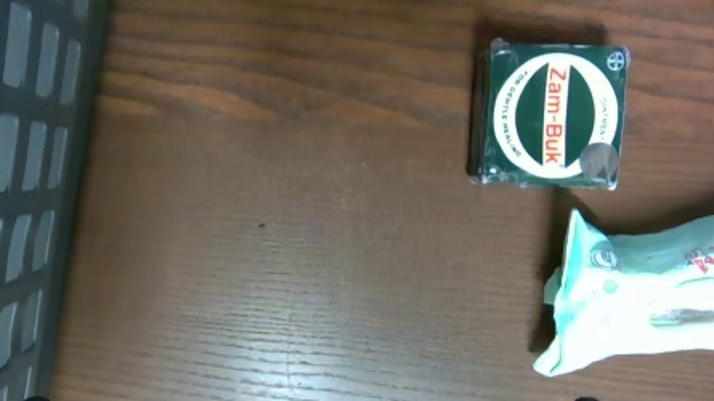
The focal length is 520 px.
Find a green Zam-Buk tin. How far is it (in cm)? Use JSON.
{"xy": [549, 101], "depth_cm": 23.1}
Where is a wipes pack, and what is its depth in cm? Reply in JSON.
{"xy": [695, 286], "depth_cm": 22.4}
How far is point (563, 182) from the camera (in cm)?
23.6
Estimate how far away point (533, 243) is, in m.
0.264
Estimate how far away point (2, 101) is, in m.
0.176
